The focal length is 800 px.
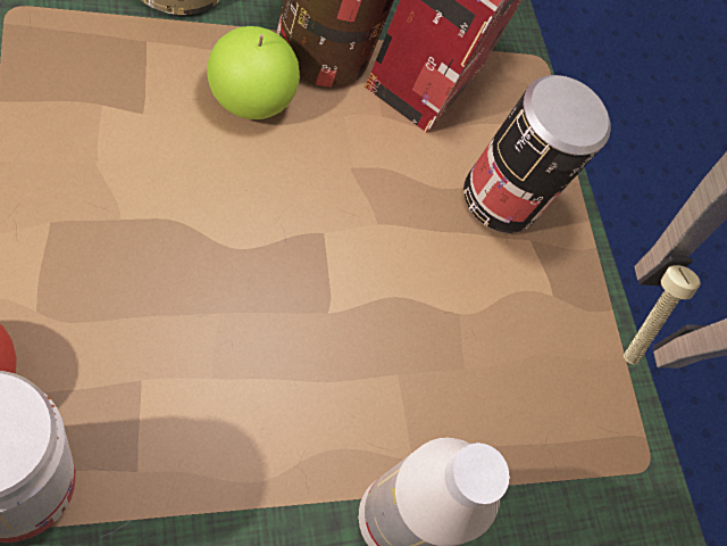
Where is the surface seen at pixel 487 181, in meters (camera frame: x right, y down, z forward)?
(0.093, -0.069, 0.596)

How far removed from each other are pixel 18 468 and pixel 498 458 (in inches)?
8.88

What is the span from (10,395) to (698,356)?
306 mm

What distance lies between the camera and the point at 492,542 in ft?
1.725

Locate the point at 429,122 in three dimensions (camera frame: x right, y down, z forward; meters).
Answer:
(0.054, -0.122, 0.646)

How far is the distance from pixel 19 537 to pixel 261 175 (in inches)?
11.42

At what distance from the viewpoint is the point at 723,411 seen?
1355 millimetres

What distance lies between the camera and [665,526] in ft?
1.844

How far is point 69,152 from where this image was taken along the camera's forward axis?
56.8 cm

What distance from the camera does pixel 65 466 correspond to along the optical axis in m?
0.410

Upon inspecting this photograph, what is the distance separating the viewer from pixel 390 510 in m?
0.449

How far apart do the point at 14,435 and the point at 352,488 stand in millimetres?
223

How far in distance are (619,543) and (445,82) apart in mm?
356

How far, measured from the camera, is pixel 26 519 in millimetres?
408

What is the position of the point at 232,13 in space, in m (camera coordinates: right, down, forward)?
(-0.107, -0.213, 0.660)

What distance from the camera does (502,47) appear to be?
28.51 inches

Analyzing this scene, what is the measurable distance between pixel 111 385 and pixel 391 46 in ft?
1.048

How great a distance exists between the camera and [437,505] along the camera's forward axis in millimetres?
411
